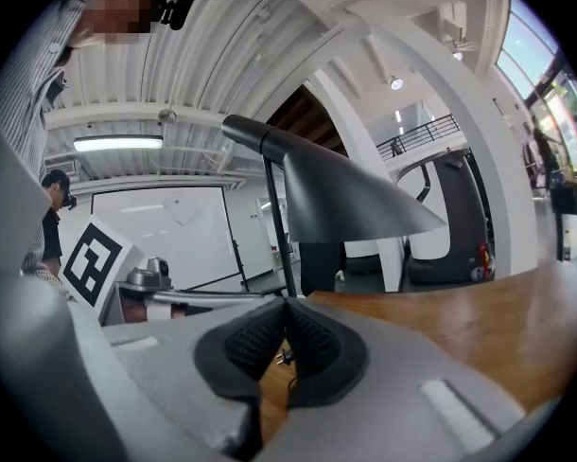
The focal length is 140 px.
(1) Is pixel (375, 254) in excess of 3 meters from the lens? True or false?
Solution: false
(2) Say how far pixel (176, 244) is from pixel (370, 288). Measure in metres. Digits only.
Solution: 1.89
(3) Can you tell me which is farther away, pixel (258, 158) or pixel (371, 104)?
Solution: pixel (371, 104)
